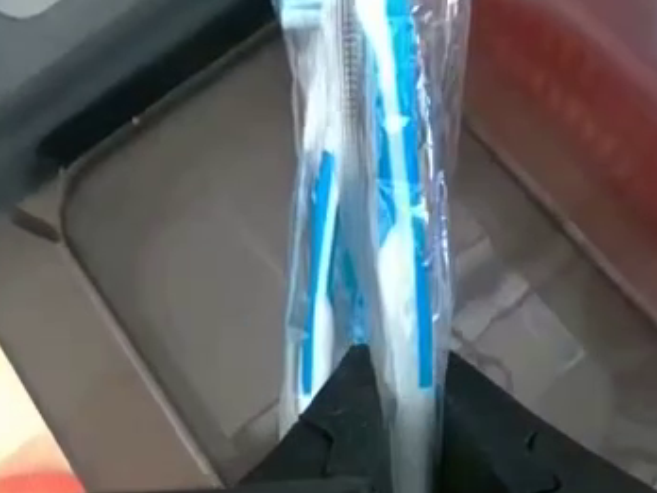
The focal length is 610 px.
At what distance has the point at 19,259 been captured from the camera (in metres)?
0.167

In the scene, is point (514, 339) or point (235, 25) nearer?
point (514, 339)

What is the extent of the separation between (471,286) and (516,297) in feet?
0.043

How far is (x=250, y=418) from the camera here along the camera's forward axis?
0.168 metres

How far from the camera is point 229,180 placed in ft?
0.624

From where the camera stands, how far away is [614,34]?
12.2cm

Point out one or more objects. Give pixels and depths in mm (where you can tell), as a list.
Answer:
- blue-and-white toothbrush [397,142]
- grey bin [174,274]: 183 mm

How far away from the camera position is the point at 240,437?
0.548 ft

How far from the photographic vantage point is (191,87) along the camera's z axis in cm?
19.9

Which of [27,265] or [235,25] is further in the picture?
[235,25]

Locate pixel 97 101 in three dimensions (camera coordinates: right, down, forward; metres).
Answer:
(-0.067, -0.042, 0.181)

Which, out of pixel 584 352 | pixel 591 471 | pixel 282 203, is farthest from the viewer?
pixel 282 203

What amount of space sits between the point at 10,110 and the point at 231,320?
0.264 ft

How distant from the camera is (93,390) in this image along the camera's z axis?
16.0cm

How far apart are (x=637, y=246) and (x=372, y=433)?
0.418 ft

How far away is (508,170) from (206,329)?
0.329ft

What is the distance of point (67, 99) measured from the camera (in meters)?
0.173

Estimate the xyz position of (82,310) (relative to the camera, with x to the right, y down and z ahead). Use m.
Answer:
(-0.070, 0.018, 0.176)
